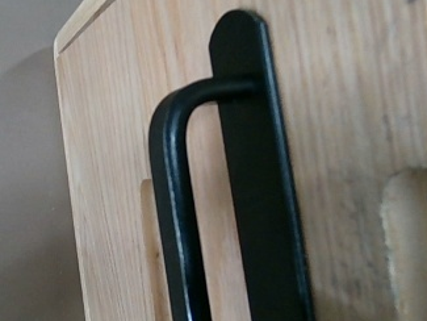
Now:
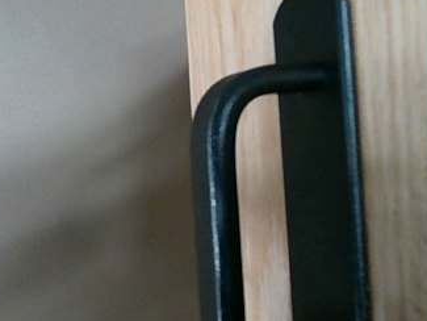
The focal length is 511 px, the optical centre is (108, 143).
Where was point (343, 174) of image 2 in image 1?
moved
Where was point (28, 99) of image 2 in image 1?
out of view
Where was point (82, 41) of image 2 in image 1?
out of view
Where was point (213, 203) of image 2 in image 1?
moved
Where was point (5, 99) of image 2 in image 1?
out of view
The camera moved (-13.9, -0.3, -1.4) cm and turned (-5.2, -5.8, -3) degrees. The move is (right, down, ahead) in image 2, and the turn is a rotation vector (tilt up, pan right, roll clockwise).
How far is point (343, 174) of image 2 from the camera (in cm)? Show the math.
Match in image 1: it moved, so can't triangulate
Estimated depth ≈ 12.9 cm
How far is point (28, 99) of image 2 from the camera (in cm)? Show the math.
Match in image 1: out of view, so can't triangulate
Estimated depth ≈ 35.7 cm
